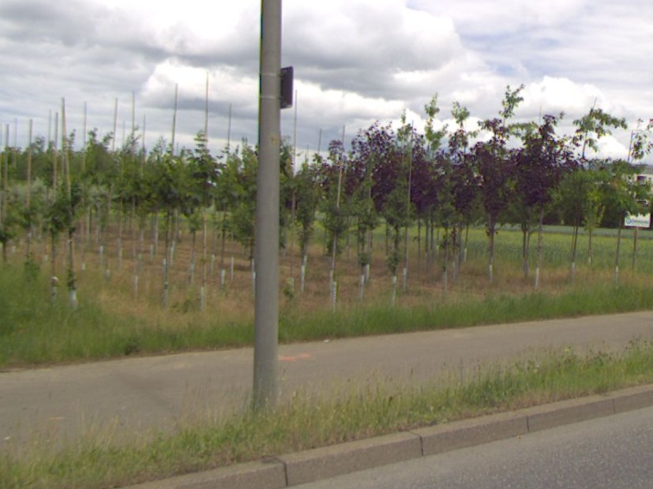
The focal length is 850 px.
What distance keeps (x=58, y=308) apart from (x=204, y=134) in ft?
32.0

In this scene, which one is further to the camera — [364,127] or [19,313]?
[364,127]

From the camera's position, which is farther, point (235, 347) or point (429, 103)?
point (429, 103)

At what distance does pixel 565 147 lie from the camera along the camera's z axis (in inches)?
936

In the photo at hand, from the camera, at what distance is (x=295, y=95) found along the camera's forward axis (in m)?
6.40

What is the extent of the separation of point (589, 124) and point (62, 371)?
780 inches

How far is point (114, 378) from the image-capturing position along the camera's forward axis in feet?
33.4

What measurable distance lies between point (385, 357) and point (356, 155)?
20.3 meters

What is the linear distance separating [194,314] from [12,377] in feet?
11.8

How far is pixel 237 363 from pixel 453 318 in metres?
5.66

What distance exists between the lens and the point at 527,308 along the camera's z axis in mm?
17074

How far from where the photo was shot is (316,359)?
11549 mm

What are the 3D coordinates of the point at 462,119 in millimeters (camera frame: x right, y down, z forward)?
(4910, -4330, 30218)

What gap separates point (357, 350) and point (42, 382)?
4.40 m

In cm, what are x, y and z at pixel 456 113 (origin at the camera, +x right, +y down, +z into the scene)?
(470, -451, 3015)

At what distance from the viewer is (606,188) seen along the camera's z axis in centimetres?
2520

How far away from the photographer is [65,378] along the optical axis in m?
10.1

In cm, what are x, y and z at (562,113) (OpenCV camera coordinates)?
(775, -413, 2720)

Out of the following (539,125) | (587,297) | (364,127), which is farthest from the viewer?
(364,127)

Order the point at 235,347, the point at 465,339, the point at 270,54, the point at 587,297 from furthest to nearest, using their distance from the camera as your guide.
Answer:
the point at 587,297
the point at 465,339
the point at 235,347
the point at 270,54

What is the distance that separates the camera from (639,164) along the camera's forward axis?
2415 centimetres

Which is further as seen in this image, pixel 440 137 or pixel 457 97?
pixel 440 137

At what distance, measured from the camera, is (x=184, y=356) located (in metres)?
11.9
